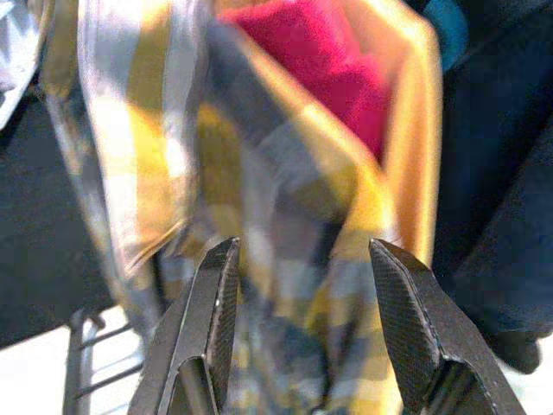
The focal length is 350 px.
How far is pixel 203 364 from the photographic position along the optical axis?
0.067 metres

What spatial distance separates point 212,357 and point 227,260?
28 millimetres

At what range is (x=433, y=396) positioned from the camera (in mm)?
72

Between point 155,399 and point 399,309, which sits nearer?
point 155,399

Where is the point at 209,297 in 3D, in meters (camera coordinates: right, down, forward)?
(-0.015, 0.021, 0.079)

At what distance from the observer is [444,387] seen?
7.0 cm

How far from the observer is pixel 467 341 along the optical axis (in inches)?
2.75

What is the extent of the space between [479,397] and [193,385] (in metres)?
0.054

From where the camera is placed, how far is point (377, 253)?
10.6 centimetres

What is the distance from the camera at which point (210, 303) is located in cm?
7.8

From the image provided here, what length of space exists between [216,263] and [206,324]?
2.1 centimetres

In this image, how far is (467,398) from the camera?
0.067 meters

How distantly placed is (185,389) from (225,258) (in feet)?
0.113

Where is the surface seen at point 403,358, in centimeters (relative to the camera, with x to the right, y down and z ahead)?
(3.0, 3.7, 8.4)

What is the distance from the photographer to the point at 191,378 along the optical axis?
67 millimetres
